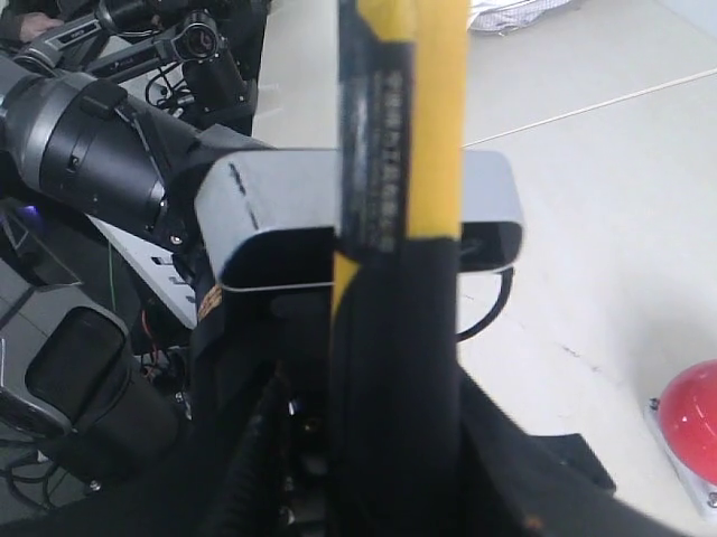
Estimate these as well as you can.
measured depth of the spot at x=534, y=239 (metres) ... 0.589
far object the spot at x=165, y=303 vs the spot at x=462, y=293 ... spot at x=165, y=303
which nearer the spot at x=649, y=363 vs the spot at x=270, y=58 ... spot at x=649, y=363
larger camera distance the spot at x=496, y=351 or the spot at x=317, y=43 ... spot at x=317, y=43
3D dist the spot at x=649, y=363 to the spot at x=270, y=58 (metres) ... 1.012
